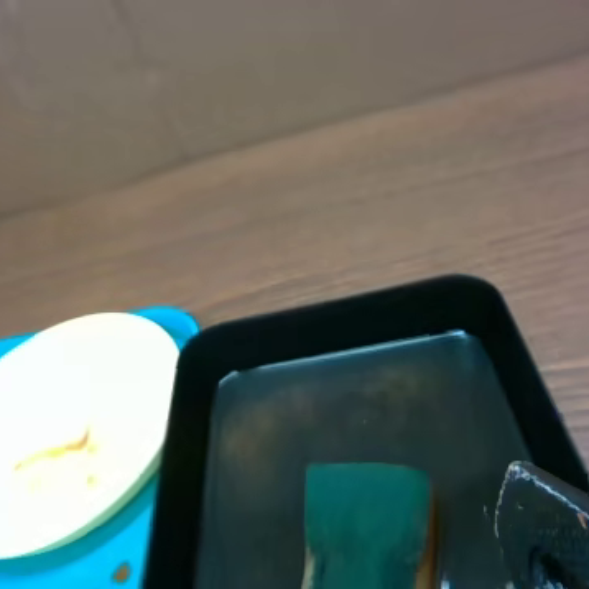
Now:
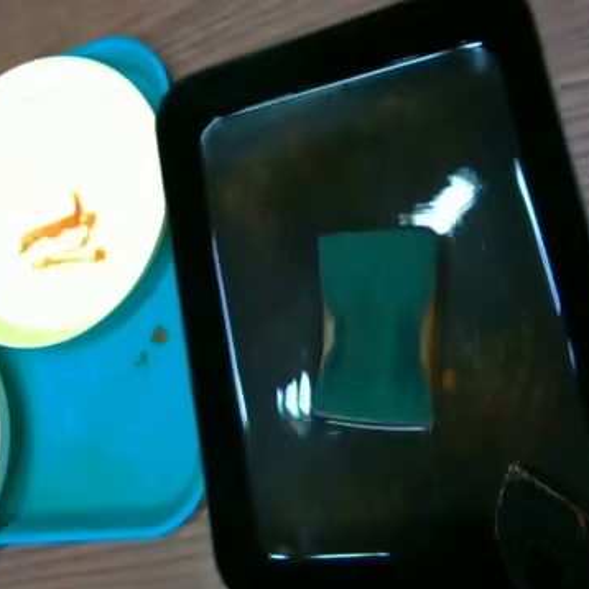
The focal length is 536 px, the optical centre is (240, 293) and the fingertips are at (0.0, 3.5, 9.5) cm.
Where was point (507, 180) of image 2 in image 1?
[504, 444]
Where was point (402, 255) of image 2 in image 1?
[389, 487]
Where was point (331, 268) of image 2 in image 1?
[315, 498]
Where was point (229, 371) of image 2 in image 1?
out of view
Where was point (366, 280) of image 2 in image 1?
[349, 510]
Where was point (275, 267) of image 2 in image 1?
[263, 510]
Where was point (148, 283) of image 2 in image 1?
[126, 516]
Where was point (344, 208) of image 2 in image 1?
[340, 456]
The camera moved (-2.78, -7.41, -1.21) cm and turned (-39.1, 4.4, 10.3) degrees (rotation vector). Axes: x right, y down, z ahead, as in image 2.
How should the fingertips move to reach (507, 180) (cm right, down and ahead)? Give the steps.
Same point in image 1: (504, 444)
Lens distortion: small
Without the rotation = (504, 444) rotated by (39.1, -4.4, -10.3) degrees = (460, 14)
Parallax in y = 14 - 180 = -166 px
Pixels from centre = 14 - 293 = -279 px
Depth = (focal length · move down - pixels from centre · move ahead) / parallax = (536 · (-7.41) - (-279) · (-1.21)) / (-166) = (-3971.76 - 337.59) / (-166) = -4309.35 / (-166) = 26.0 cm
Right of the camera ≈ 13.1 cm
Down from the camera ≈ -5.6 cm
Offset = (right, down, depth) - fingertips = (13.1, -5.6, 26.0) - (0.0, 3.5, 9.5) = (13.1, -9.1, 16.5) cm
Between the fingers? no
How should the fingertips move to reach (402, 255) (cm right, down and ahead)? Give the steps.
Same point in image 1: (389, 487)
Lens distortion: small
Without the rotation = (389, 487) rotated by (39.1, -4.4, -10.3) degrees = (343, 81)
Parallax in y = 81 - 255 = -174 px
Pixels from centre = 81 - 293 = -212 px
Depth = (focal length · move down - pixels from centre · move ahead) / parallax = (536 · (-7.41) - (-212) · (-1.21)) / (-174) = (-3971.76 - 256.52) / (-174) = -4228.28 / (-174) = 24.3 cm
Right of the camera = (x - centre x) · depth / focal length = (402 - 240) · 24.3 / 536 = 7.3 cm
Down from the camera = (y - centre y) · depth / focal length = (255 - 293) · 24.3 / 536 = -1.7 cm
Offset = (right, down, depth) - fingertips = (7.3, -1.7, 24.3) - (0.0, 3.5, 9.5) = (7.3, -5.2, 14.8) cm
Between the fingers? no
